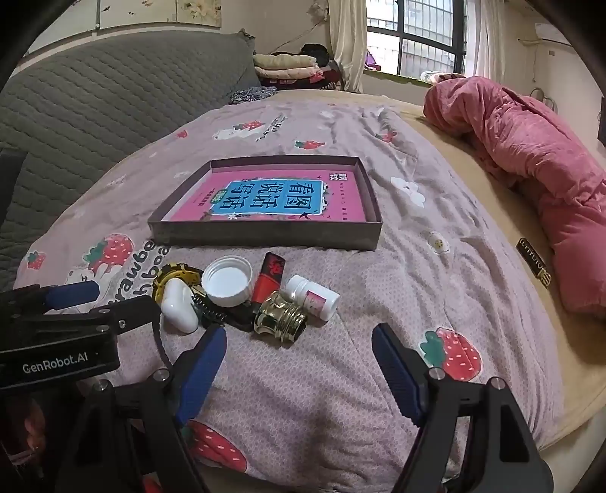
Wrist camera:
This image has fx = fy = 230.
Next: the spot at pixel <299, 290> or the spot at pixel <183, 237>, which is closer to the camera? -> The spot at pixel <299, 290>.
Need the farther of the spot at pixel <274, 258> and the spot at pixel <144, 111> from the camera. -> The spot at pixel <144, 111>.
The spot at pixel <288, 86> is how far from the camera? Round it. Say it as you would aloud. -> One hundred forty-seven centimetres.
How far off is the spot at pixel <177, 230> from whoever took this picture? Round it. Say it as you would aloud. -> Twenty-seven centimetres.
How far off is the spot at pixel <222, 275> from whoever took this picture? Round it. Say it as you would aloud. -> Twenty-two centimetres.
